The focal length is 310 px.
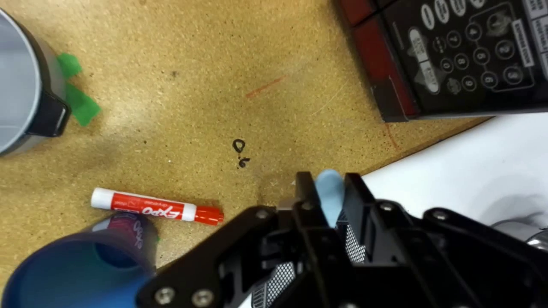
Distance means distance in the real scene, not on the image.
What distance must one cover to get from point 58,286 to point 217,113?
0.610ft

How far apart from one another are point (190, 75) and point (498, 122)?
37.1 centimetres

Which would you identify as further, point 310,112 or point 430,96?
point 310,112

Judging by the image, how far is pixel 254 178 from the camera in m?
0.32

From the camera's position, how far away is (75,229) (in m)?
0.29

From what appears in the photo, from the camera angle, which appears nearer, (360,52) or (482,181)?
(360,52)

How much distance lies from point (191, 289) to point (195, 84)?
249 millimetres

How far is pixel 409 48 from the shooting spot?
267 mm

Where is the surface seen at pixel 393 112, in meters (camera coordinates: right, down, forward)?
(0.123, -0.044, 0.322)

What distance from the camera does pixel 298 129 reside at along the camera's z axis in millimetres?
332

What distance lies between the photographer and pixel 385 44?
0.939 ft

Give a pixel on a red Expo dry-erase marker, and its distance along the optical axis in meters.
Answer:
(156, 206), 0.288 meters

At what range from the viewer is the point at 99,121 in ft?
0.94

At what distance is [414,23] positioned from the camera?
250 millimetres

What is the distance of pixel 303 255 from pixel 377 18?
0.25m

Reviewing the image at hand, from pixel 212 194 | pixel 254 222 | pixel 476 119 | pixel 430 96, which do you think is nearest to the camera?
pixel 254 222

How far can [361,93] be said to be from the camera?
0.34 metres

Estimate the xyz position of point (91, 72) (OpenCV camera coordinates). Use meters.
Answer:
(-0.163, -0.074, 0.281)
